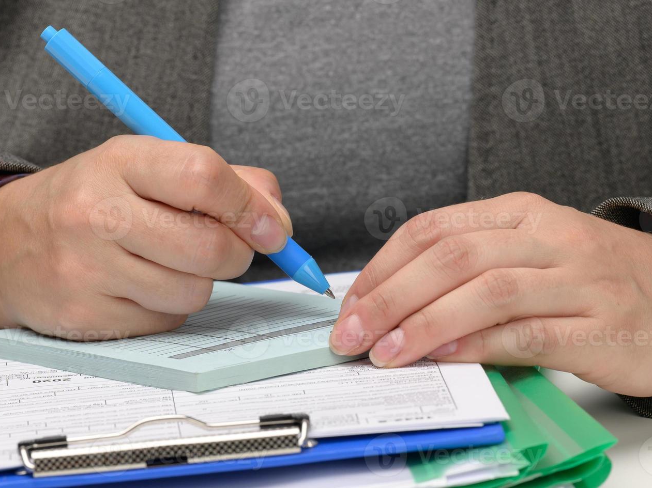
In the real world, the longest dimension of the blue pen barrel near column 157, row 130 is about 14.1 centimeters.
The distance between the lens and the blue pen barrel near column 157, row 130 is 36.5 centimeters.
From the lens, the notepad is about 34.3 centimeters away.
